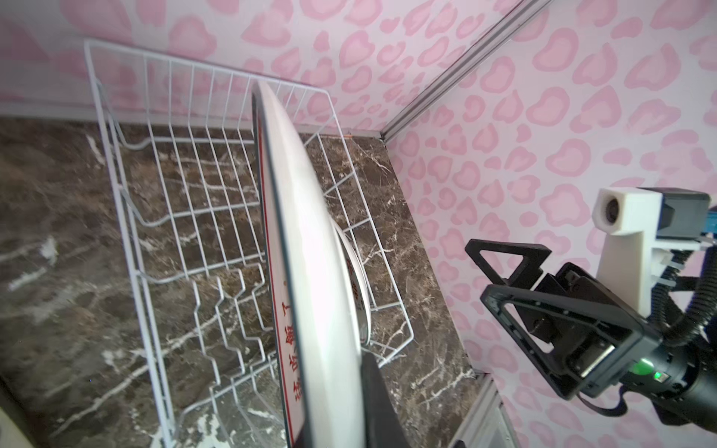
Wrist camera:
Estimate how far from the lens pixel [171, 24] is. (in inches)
12.2
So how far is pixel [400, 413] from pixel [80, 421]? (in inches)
18.5
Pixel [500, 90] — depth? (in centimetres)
58.7
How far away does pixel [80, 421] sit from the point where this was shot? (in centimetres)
25.4
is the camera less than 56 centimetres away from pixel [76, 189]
yes
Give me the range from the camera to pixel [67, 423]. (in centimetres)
24.9
